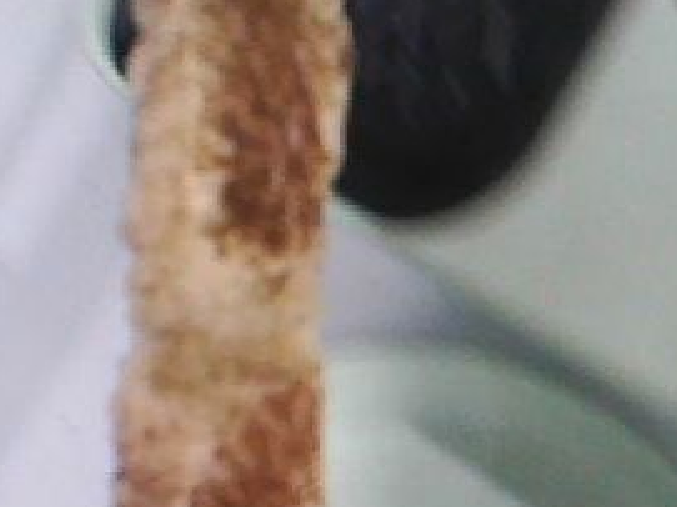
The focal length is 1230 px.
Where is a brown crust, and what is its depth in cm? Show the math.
Pixel: (243, 53)
Edges: (117, 422), (317, 432)
Span in the image = sqrt((317 - 117)^2 + (432 - 422)^2) = 200 px
Actual span ≈ 1.3 cm
Distance = focal length * actual span / span in the image = 1230 * 1.3 / 200 = 8.0 cm
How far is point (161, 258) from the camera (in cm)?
7.9
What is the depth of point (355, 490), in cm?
31.6
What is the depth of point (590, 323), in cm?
23.3
